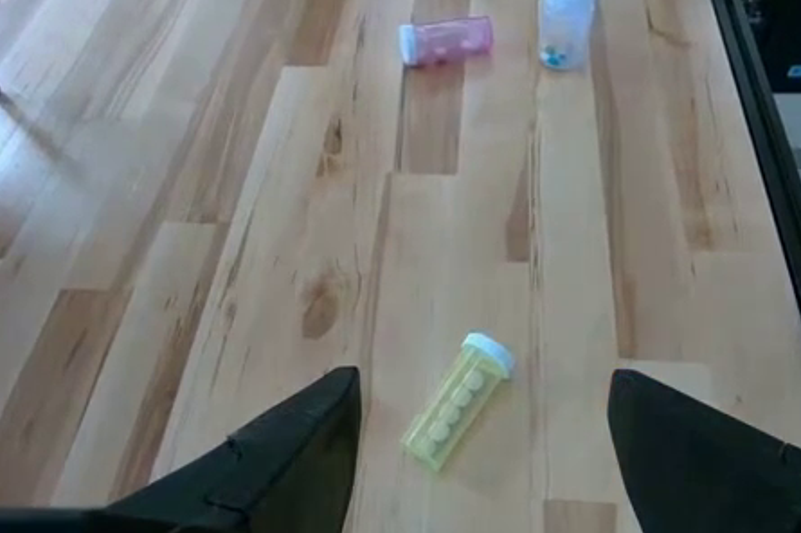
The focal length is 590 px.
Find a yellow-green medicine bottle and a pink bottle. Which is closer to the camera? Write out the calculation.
Yellow-green medicine bottle: pixel (481, 370), depth ≈ 29.0 cm
Pink bottle: pixel (436, 42), depth ≈ 40.1 cm
Depths: 29.0 < 40.1
Answer: yellow-green medicine bottle
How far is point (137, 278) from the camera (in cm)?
32.9
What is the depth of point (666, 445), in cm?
8.5
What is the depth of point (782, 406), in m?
0.273
